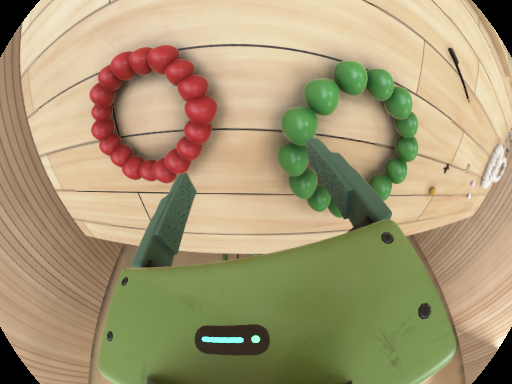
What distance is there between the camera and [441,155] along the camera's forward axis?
0.653ft

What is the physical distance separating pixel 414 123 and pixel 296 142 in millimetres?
157

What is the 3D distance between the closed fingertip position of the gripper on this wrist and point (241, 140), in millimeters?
56

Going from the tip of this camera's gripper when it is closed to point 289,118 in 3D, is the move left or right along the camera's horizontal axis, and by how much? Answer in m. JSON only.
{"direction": "right", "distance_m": 0.038}

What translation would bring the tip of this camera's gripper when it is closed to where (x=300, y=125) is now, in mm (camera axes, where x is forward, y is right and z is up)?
(-2, 47, 37)

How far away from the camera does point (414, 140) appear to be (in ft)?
0.51

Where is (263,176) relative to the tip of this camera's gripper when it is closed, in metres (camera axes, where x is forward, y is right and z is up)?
(0.074, 0.017, -0.002)

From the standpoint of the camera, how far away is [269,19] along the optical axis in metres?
0.10

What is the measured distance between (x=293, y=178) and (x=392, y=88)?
0.15 m

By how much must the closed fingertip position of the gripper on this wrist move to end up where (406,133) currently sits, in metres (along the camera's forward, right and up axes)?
(0.006, 0.194, 0.051)

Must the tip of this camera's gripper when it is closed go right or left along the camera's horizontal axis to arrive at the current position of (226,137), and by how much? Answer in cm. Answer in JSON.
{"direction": "left", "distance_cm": 2.5}

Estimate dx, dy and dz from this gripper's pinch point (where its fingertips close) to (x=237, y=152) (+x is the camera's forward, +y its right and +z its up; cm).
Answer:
(5.1, -1.4, 2.4)

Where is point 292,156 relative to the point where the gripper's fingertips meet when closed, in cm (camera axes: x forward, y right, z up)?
(2.2, 4.3, 1.4)

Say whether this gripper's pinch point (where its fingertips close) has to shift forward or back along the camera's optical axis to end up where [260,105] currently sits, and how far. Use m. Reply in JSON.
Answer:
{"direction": "forward", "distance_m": 0.018}

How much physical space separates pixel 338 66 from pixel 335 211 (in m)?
0.18

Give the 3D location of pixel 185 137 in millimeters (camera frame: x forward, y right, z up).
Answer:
(164, -73, 56)

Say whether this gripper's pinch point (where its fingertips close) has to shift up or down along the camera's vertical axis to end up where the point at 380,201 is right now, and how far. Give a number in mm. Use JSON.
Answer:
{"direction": "down", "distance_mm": 25}

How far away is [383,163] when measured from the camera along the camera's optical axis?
0.694ft

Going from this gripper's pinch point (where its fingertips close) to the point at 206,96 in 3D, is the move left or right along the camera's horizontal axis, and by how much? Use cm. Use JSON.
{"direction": "left", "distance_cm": 3.8}

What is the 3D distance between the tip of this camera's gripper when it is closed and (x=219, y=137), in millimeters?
64
